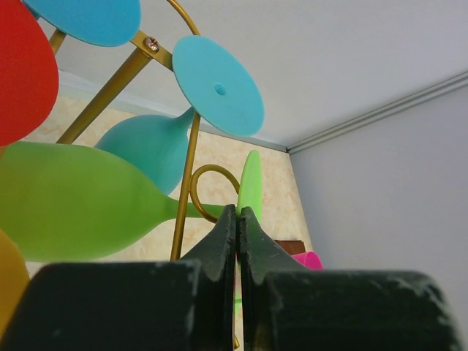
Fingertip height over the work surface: 13.7 in
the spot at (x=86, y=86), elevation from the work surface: 0.0 in
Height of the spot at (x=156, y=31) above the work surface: 6.4 in
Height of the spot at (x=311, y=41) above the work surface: 12.4 in
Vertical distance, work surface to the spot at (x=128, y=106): 0.0 in
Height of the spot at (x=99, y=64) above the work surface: 2.0 in
